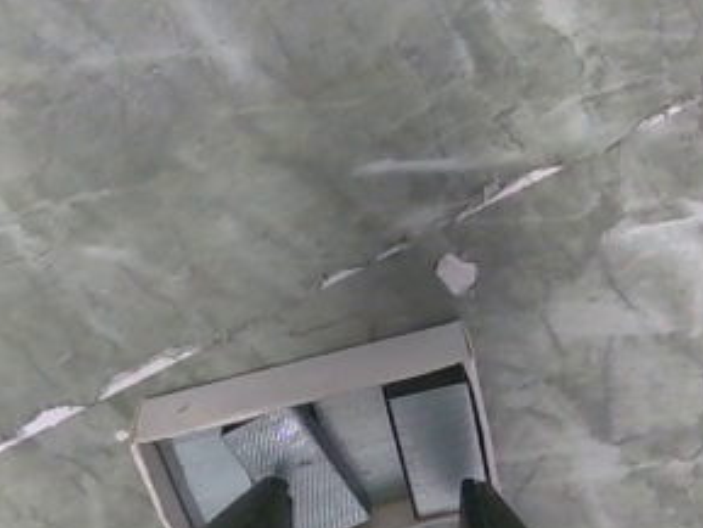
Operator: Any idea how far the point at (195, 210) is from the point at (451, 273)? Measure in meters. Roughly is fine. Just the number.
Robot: 0.04
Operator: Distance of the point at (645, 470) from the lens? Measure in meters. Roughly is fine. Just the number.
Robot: 0.17
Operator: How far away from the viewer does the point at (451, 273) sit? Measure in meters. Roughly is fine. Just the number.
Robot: 0.15
